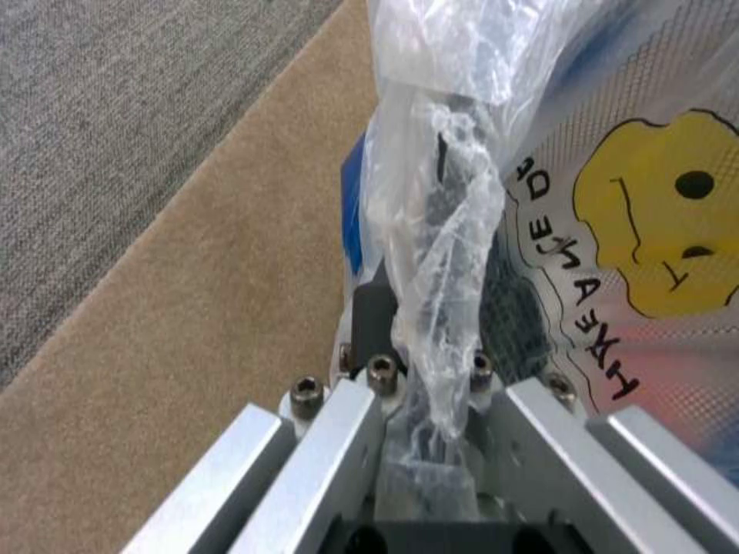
Prompt: How far does the camera sit from point x=101, y=494?
Response: 0.319 m

Prompt: Is point x=239, y=348 less than 0.24 m away from where the picture was taken?
Response: no

Prompt: What's farther from the viewpoint: point x=278, y=173 or point x=58, y=482?
Response: point x=278, y=173

